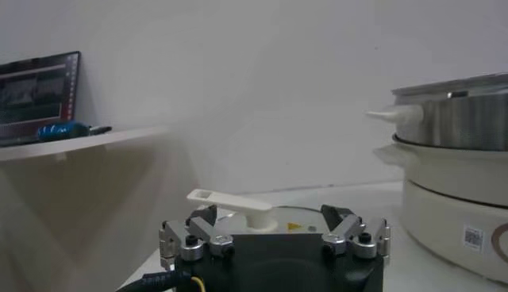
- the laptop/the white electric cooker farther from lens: the laptop
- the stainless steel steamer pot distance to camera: 26.1 centimetres
